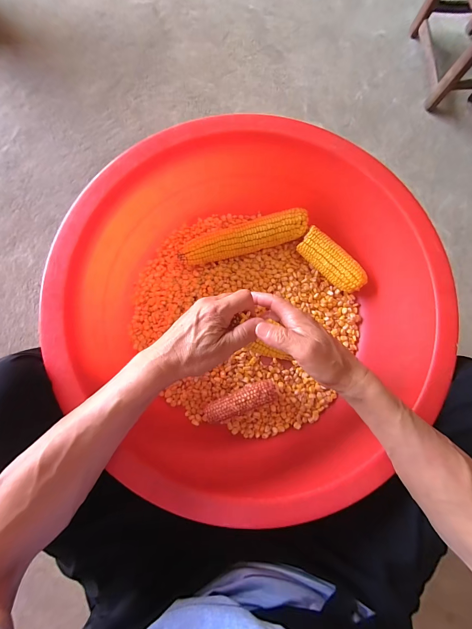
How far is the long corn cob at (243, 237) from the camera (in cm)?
44.9
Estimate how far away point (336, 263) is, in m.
0.43
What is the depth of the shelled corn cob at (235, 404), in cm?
41.1
